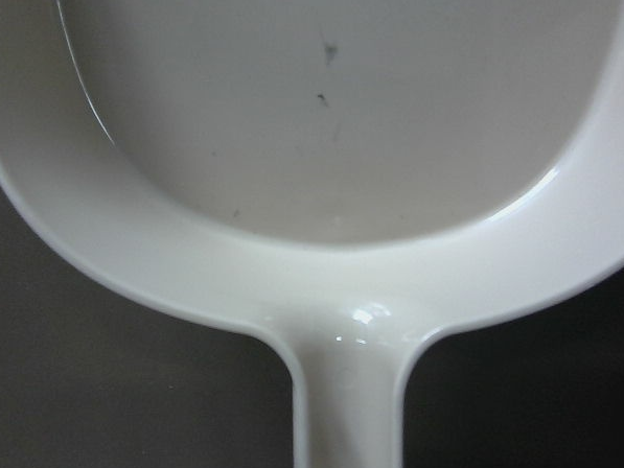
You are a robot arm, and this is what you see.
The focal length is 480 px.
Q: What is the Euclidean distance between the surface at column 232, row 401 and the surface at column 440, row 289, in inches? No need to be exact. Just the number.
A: 5
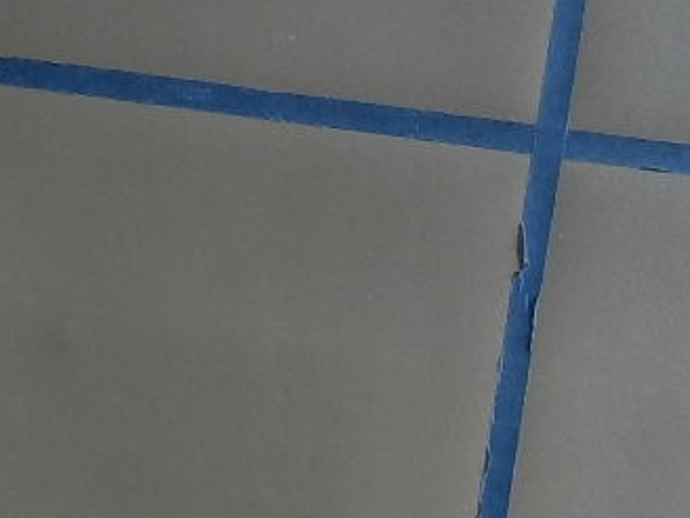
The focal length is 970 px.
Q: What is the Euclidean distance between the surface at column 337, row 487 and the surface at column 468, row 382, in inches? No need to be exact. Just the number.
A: 2
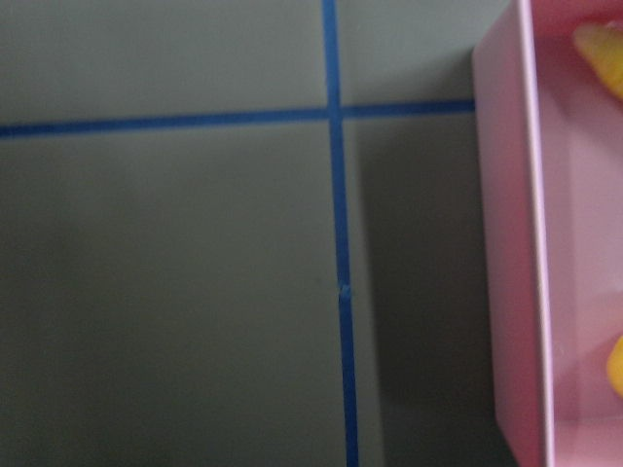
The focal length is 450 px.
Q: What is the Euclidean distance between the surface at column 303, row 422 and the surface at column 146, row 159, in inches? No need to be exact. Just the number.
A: 9
